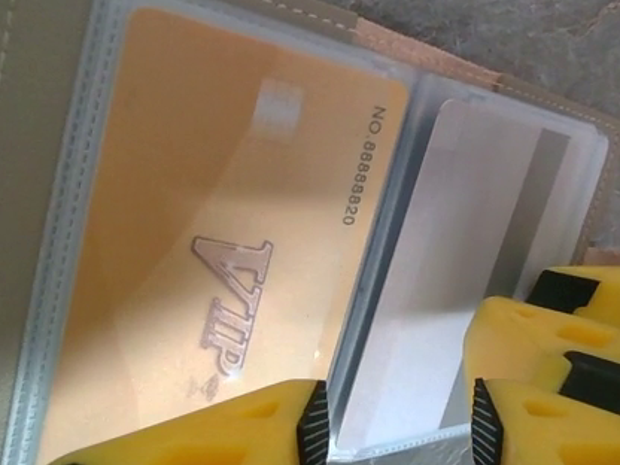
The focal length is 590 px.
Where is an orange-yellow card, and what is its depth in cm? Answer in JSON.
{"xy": [248, 146], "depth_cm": 10.3}
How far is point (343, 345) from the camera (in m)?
0.130
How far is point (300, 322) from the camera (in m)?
0.121
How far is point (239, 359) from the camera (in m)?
0.115
